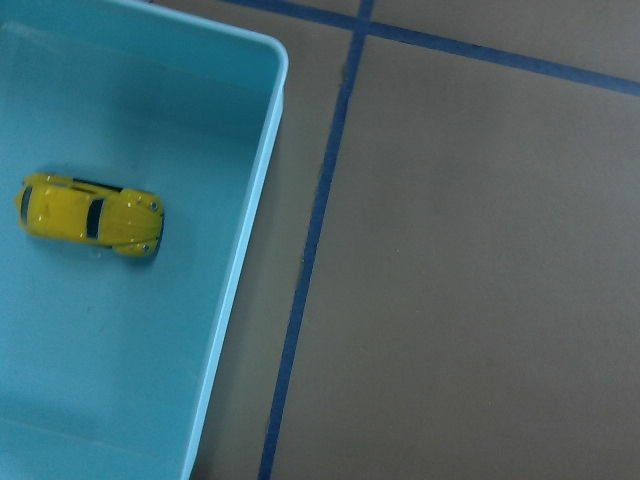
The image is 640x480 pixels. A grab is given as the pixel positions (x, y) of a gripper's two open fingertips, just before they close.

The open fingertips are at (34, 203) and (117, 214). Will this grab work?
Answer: No

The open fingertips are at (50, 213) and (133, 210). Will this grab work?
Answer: No

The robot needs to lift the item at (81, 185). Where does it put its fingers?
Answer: [[84, 252], [99, 170]]

